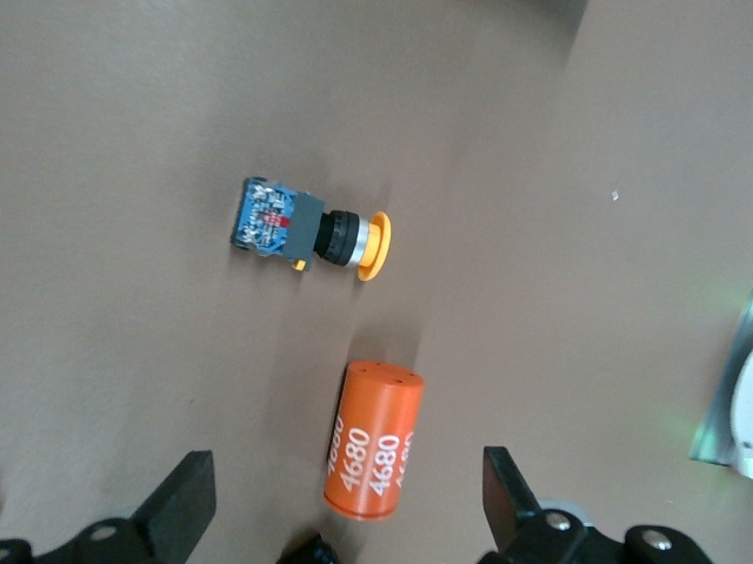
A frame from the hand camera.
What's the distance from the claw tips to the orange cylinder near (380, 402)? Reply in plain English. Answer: 0.085 metres away.
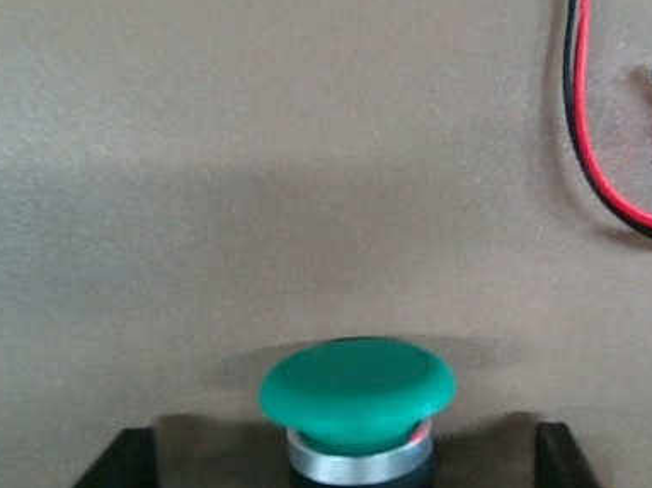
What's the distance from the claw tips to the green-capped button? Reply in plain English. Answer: 0.047 metres away.
